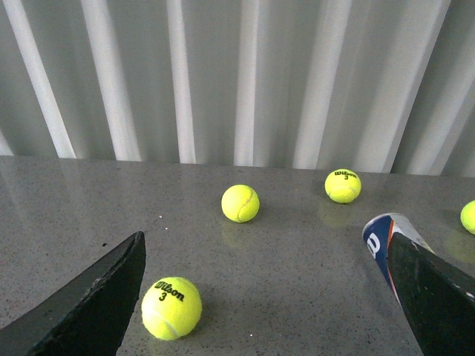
Prompt: Give the two-axis move, ignoring depth, that centers the gripper on the Wilson ball at (171, 307).
Response: Left by 0.078 m, then down by 0.203 m.

Prompt: Is the tennis can at (380, 239) positioned to the left or right of the gripper in this frame?
Response: Right.

Prompt: Is the Wilson ball at (171, 307) still farther away than 0.08 m along the line the tool tip is pointing? Write 1 for yes and 0 for no.
Response: 1

Prompt: The tennis can at (380, 239): how far in front of the fingers, along the direction the hand points?
Response: 0.223 m.

